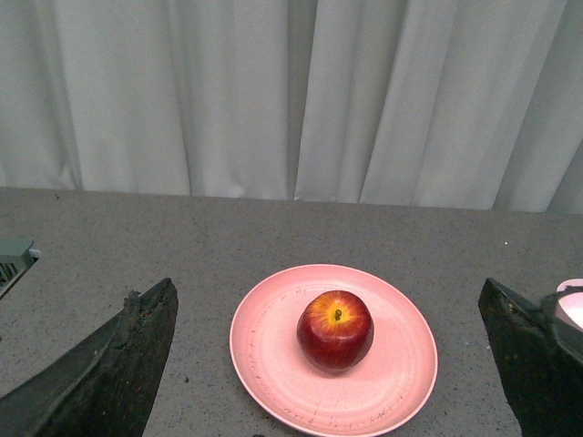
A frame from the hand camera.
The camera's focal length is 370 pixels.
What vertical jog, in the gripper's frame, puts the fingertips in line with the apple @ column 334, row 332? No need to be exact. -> The up/down move of the end effector in its own frame that lines it up with the apple @ column 334, row 332 is 20 centimetres down.
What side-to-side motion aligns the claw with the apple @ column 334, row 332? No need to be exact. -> 3 centimetres to the right or so.
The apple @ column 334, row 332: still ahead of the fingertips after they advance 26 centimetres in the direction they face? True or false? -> False
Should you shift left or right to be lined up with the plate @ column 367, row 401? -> Confirmed: right.
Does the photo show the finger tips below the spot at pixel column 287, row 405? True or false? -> False.
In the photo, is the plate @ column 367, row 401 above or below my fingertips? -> The plate @ column 367, row 401 appears below the fingertips in the photo.
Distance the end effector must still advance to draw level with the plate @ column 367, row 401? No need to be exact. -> Still 15 centimetres.
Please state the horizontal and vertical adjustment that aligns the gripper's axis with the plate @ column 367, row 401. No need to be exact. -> It's 7 centimetres to the right and 27 centimetres down.
